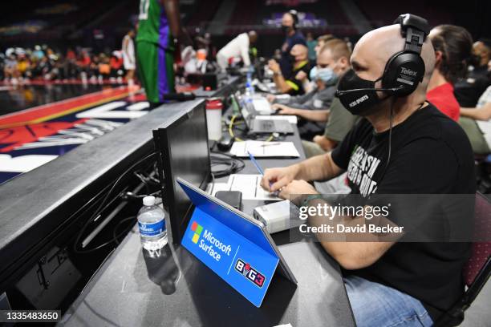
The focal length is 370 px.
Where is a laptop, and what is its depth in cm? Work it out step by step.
Pixel: (236, 222)
Edges: (178, 177), (295, 278)
Span in the image = sqrt((295 - 178)^2 + (278 - 177)^2) = 155 px
True span ≈ 31.6 cm
Depth = focal length * true span / span in the image = 370 * 31.6 / 155 = 75.4 cm
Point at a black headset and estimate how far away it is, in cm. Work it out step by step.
Pixel: (404, 59)
Edges: (387, 91), (424, 18)
Span in the image = sqrt((424 - 387)^2 + (91 - 18)^2) = 82 px
True span ≈ 20.1 cm
Depth = focal length * true span / span in the image = 370 * 20.1 / 82 = 90.7 cm
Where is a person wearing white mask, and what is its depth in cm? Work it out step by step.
Pixel: (321, 91)
Edges: (300, 135), (342, 41)
Span in the image = sqrt((342 - 300)^2 + (135 - 41)^2) = 103 px
True span ≈ 69.7 cm
Depth = focal length * true span / span in the image = 370 * 69.7 / 103 = 250.4 cm
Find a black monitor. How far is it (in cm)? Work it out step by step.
Pixel: (182, 163)
Edges: (174, 242), (187, 111)
Span in the image = sqrt((187 - 174)^2 + (242 - 111)^2) = 132 px
True span ≈ 32.0 cm
Depth = focal length * true span / span in the image = 370 * 32.0 / 132 = 89.7 cm
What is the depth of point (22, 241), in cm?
72.4
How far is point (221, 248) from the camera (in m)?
0.81
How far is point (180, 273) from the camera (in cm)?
81.3
